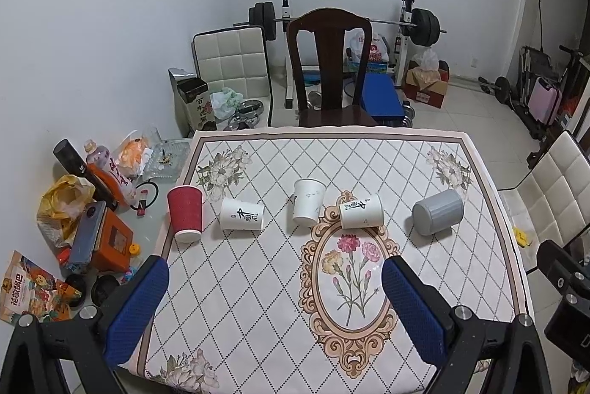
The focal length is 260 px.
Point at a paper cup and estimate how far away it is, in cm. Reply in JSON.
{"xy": [310, 190], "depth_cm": 53.4}
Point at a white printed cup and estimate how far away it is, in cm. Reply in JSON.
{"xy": [237, 215], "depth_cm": 52.1}
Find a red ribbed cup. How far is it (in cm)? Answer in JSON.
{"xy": [185, 198], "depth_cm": 54.4}
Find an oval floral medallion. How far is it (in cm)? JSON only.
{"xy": [352, 319], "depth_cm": 41.4}
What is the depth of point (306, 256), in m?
0.51
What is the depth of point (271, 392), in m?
0.34
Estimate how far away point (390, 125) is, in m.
1.61
